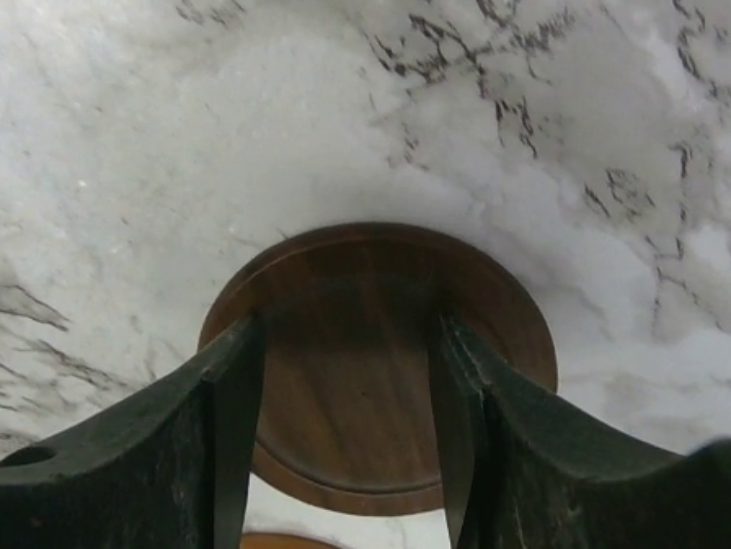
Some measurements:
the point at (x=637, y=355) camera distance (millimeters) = 160
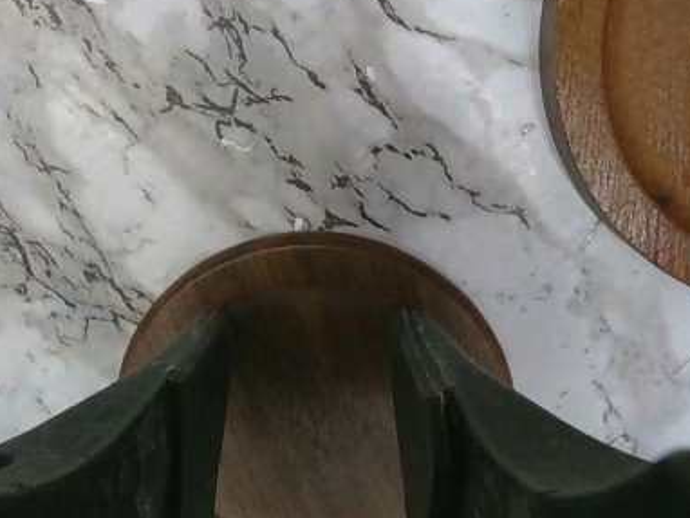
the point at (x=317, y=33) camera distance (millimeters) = 141
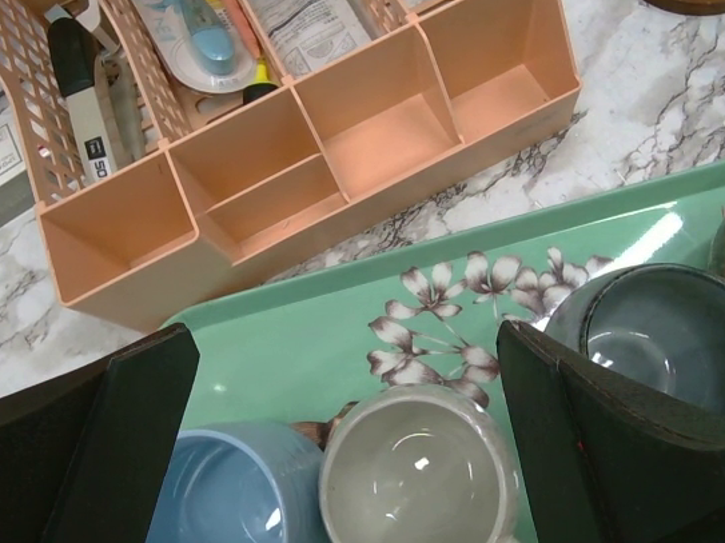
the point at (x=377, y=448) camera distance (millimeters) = 280
